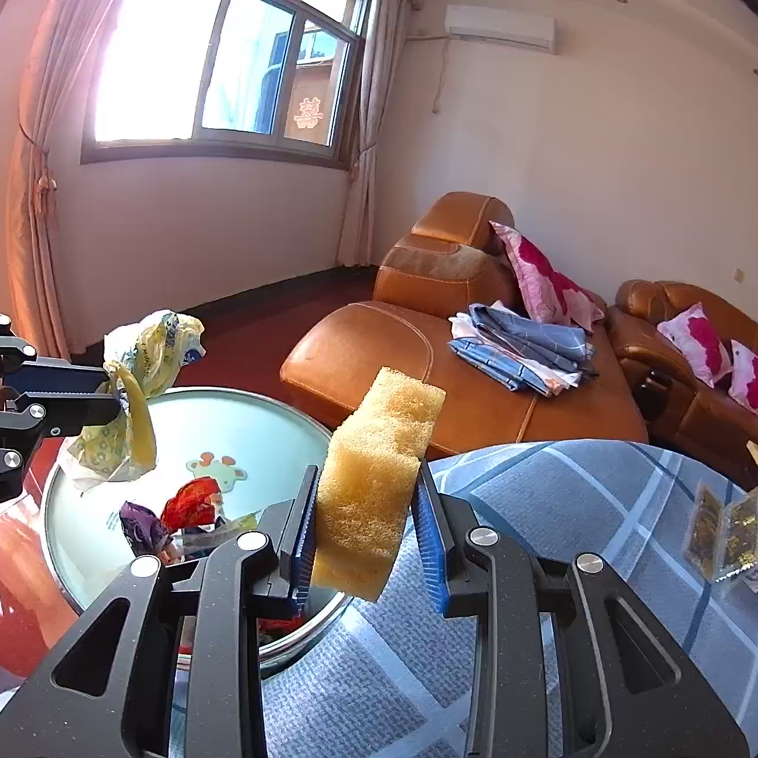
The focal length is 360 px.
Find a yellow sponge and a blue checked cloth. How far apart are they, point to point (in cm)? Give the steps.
Yellow sponge: pixel (374, 451), depth ≈ 11.1 cm
Blue checked cloth: pixel (384, 688), depth ≈ 10.7 cm
Difference in the image plane ≈ 10.3 cm
Depth difference = 11.1 − 10.7 = 0.4 cm
Distance = √(difference in the image plane² + depth difference²) = √(10.3² + 0.4²) = 10.3 cm
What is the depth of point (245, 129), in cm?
149.1
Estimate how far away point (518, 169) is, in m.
2.00
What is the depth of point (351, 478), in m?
0.11
